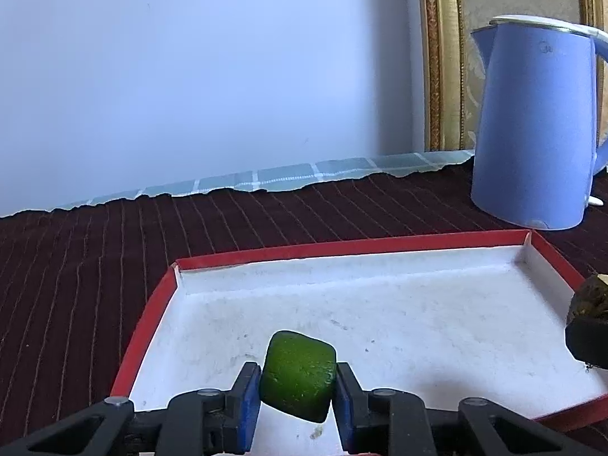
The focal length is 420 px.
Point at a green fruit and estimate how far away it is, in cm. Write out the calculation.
Pixel: (301, 365)
Edges: (290, 414), (307, 336)
Size in pixels = sqrt((307 - 290)**2 + (414 - 336)**2) = 80 px
Actual size ~ 2.8 cm
Distance = focal length * actual size / size in pixels = 420 * 2.8 / 80 = 14.7 cm
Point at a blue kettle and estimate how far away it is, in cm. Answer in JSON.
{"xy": [538, 158], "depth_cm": 38.8}
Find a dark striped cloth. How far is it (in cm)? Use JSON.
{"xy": [18, 333], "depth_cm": 32.6}
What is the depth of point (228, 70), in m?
0.78
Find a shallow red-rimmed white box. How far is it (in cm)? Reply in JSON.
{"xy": [450, 317], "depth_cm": 30.0}
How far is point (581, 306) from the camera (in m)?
0.15
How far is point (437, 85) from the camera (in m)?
0.69
